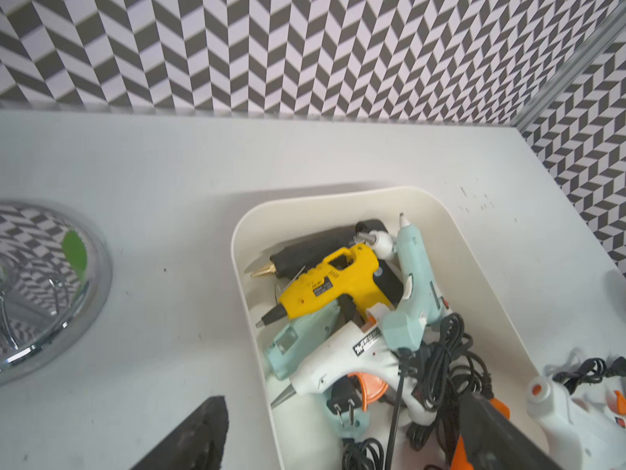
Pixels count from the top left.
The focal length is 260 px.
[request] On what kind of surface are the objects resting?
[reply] A plain, light grey tabletop
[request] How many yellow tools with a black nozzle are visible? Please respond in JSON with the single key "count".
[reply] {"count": 1}
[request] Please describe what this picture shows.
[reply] A white bin filled with corded glue guns in various colours stands on a light grey surface, with a round chrome-rimmed object to the left and a geometric black-and-white pattern behind.
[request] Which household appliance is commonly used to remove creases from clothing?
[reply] An iron
[request] How far is the yellow gun at (323,280) from the spot at (114,199)?
[reply] 9.6 in
